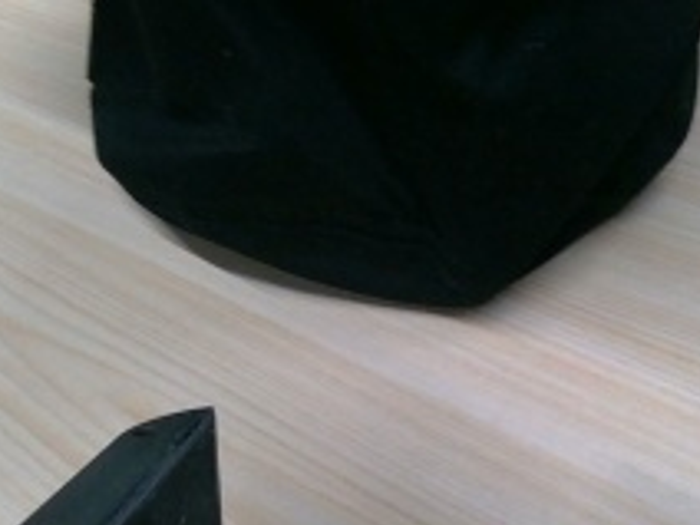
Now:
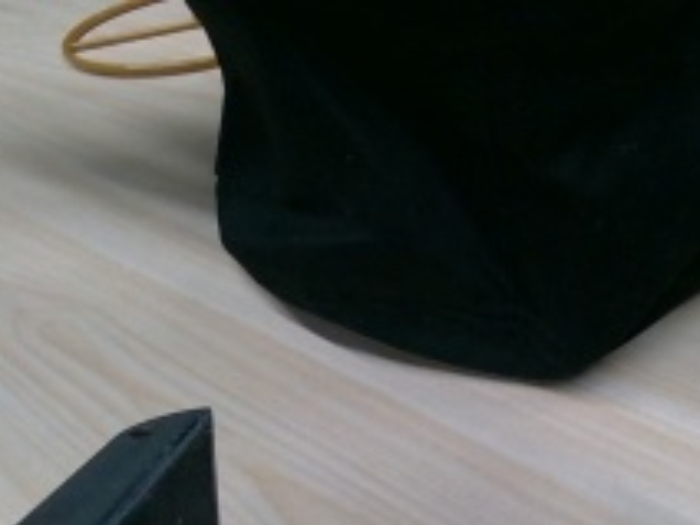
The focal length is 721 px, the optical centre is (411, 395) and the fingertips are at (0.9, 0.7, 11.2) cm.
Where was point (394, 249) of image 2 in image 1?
[281, 161]
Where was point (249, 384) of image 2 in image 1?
[130, 315]
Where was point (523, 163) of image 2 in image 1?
[419, 65]
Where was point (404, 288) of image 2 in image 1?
[295, 207]
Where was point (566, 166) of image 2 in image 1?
[467, 66]
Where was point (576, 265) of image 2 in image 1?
[479, 183]
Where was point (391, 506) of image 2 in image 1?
[283, 444]
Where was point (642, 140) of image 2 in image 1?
[548, 44]
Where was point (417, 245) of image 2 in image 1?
[306, 158]
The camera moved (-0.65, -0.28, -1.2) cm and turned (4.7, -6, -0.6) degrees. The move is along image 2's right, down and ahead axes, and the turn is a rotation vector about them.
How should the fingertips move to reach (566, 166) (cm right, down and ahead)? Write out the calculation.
In image 1: (467, 66)
Lens distortion: small
Corrected for the turn = (467, 66) rotated by (-4.7, 6, 0.6) degrees = (544, 132)
Disparity in y = 132 − 166 = -34 px
Pixels from centre = 132 − 395 = -263 px
Depth = (focal length × move down − pixels from centre × move ahead) / disparity = (721 × (-0.28) − (-263) × (-1.2)) / (-34) = (-201.88 − 315.6) / (-34) = -517.48 / (-34) = 15.2 cm
Right of the camera = (x − centre x) × depth / focal length = (566 − 411) × 15.2 / 721 = 3.3 cm
Down from the camera = (y − centre y) × depth / focal length = (166 − 395) × 15.2 / 721 = -4.8 cm
Offset = (right, down, depth) − fingertips = (3.3, -4.8, 15.2) − (0.9, 0.7, 11.2) = (2.4, -5.5, 4.0) cm
Between the fingers? no
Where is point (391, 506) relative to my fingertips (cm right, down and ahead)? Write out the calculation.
In image 1: (283, 444)
Lens distortion: small
Corrected for the turn = (283, 444) rotated by (-4.7, 6, 0.6) degrees = (358, 502)
Disparity in x = 358 − 391 = -33 px
Pixels from centre = 358 − 411 = -53 px
Depth = (focal length × move right − pixels from centre × move ahead) / disparity = (721 × (-0.65) − (-53) × (-1.2)) / (-33) = (-468.65 − 63.6) / (-33) = -532.25 / (-33) = 16.1 cm
Right of the camera = (x − centre x) × depth / focal length = (391 − 411) × 16.1 / 721 = -0.4 cm
Down from the camera = (y − centre y) × depth / focal length = (506 − 395) × 16.1 / 721 = 2.5 cm
Offset = (right, down, depth) − fingertips = (-0.4, 2.5, 16.1) − (0.9, 0.7, 11.2) = (-1.3, 1.8, 4.9) cm
Between the fingers? no
